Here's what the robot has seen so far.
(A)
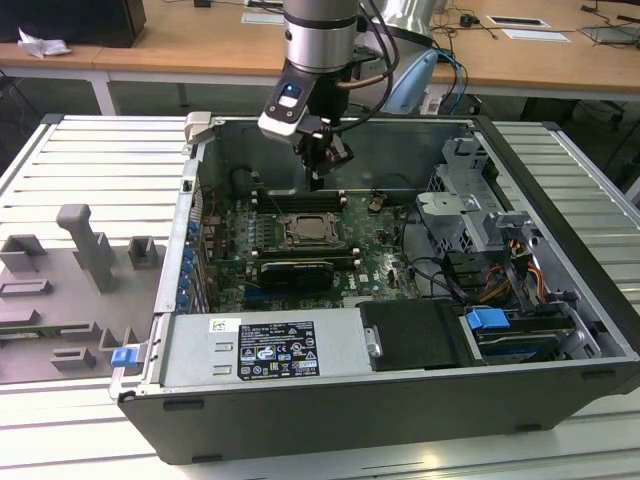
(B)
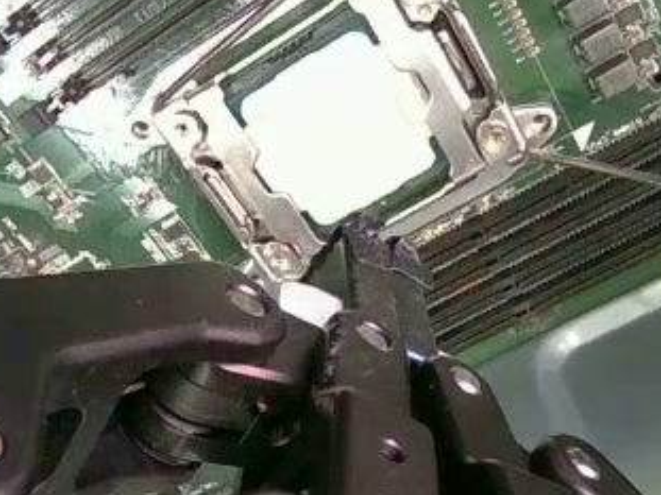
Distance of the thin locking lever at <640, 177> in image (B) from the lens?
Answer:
About 23.7 centimeters
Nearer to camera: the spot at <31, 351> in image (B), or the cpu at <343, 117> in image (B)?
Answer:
The spot at <31, 351> in image (B)
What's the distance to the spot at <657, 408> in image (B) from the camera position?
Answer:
About 22.1 centimeters
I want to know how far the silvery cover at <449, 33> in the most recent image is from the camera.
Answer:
About 22.2 centimeters
